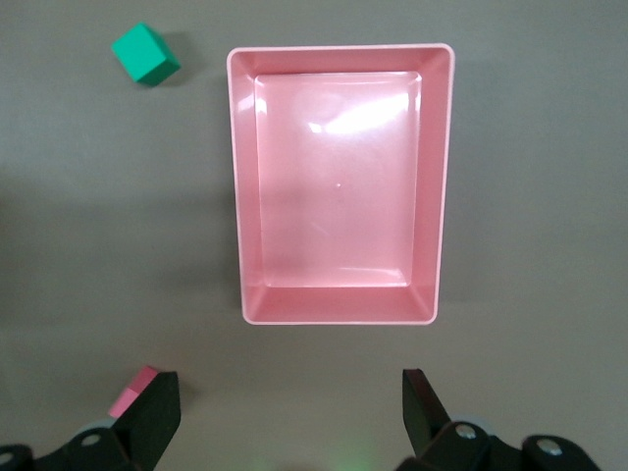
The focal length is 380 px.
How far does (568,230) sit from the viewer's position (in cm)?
53.3

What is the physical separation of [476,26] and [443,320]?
403 mm

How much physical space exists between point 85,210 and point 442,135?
49.6 cm

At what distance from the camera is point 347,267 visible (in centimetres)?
55.7

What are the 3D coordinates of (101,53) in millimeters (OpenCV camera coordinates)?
(-281, -240, 492)

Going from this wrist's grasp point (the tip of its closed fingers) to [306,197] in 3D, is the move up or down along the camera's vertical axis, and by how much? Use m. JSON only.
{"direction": "up", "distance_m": 0.115}

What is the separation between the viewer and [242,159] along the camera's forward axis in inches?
17.79

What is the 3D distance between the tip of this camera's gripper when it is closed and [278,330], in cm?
43.4

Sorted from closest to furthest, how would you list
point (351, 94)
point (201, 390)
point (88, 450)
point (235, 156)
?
1. point (88, 450)
2. point (235, 156)
3. point (351, 94)
4. point (201, 390)

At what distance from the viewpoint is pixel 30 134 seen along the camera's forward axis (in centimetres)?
52.0

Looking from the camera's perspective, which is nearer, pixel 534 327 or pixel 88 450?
pixel 88 450

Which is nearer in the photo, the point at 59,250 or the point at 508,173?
the point at 508,173

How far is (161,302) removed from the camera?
1.903 ft

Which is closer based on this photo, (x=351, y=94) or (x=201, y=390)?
(x=351, y=94)

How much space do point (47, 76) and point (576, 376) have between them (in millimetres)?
887

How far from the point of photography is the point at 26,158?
529 millimetres

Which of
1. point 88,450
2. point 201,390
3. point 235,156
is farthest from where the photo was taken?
point 201,390

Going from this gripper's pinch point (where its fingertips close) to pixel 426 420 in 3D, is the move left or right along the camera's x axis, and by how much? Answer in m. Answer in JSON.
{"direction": "right", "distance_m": 0.044}

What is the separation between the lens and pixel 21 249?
0.564 m

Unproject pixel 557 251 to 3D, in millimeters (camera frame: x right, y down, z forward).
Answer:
(348, 21, 542)

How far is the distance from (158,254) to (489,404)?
57.2 centimetres

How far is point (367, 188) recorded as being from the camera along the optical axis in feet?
1.726

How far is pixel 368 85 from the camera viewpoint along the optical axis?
0.492 meters

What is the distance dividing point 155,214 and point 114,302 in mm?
161

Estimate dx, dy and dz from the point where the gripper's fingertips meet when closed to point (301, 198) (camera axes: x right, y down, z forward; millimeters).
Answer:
(-9, -114, 369)

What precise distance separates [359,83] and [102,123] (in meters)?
0.352

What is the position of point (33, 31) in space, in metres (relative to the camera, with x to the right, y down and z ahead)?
(-0.365, -0.265, 0.487)
